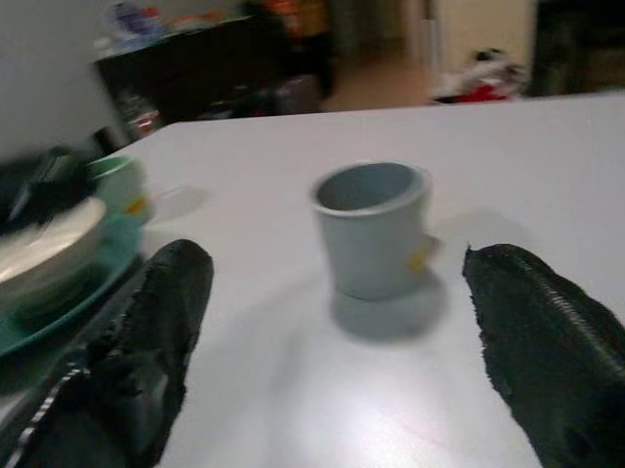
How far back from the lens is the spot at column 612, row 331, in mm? 61 millimetres
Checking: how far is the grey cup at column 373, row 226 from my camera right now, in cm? 25.3 centimetres
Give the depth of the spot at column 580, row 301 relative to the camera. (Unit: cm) 6.7 centimetres
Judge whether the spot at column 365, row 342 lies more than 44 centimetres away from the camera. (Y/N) N
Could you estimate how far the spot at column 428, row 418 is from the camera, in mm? 211 millimetres
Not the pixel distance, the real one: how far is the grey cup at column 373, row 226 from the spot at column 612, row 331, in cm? 19.3 centimetres
